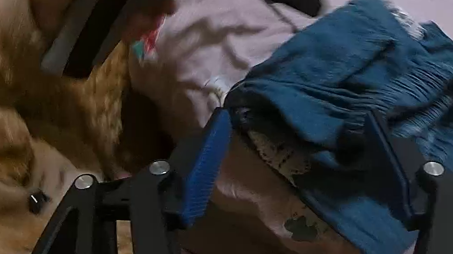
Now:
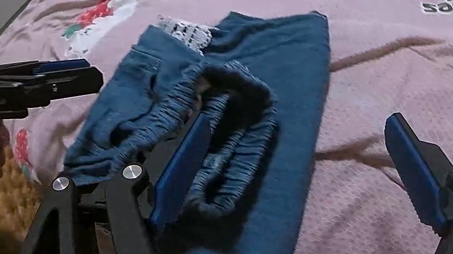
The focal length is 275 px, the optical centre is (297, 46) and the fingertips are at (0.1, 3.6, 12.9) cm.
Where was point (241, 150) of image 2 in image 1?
[439, 137]
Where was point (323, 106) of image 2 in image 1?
out of view
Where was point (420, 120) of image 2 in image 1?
out of view
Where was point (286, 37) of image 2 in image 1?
out of view
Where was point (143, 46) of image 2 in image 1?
[366, 8]
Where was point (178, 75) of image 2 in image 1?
[413, 60]
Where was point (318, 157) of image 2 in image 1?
out of view
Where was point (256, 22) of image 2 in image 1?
[452, 41]
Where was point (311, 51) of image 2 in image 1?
out of view
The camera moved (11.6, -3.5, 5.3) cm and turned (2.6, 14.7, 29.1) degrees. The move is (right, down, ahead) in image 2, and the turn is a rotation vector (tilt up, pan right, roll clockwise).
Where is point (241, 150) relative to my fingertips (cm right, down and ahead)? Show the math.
In image 1: (439, 137)
Lens distortion: too large to triangulate
Depth ≈ 15.4 cm
Right of the camera ≈ -3.3 cm
Down from the camera ≈ 6.3 cm
Offset = (right, down, depth) − fingertips = (-3.3, 6.3, 15.4) − (0.1, 3.6, 12.9) = (-3.4, 2.7, 2.5) cm
Between the fingers? no
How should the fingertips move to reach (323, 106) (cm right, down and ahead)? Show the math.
In image 1: out of view, so can't triangulate
Depth ≈ 18.9 cm
Right of the camera ≈ 1.8 cm
Down from the camera ≈ 4.3 cm
Offset = (right, down, depth) − fingertips = (1.8, 4.3, 18.9) − (0.1, 3.6, 12.9) = (1.7, 0.7, 6.0) cm
Between the fingers? no
